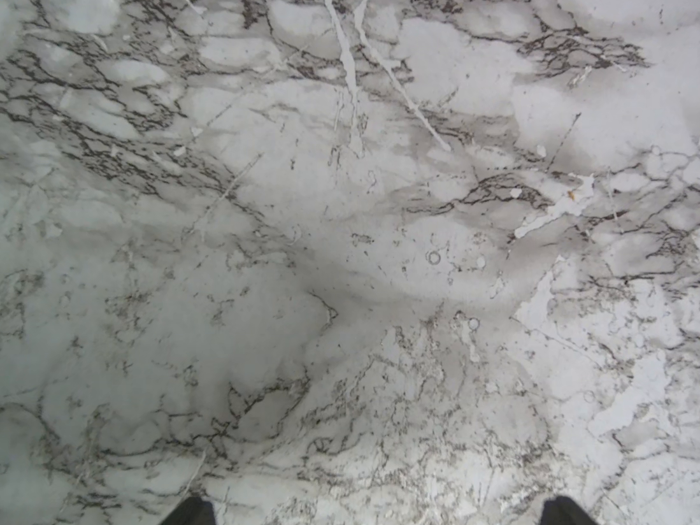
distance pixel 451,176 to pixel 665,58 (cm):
12
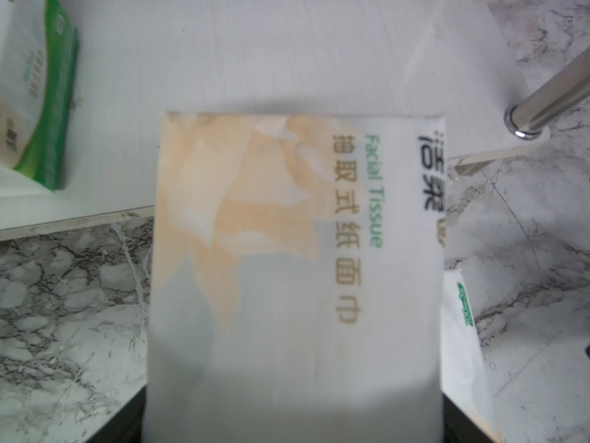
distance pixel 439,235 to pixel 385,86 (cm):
16
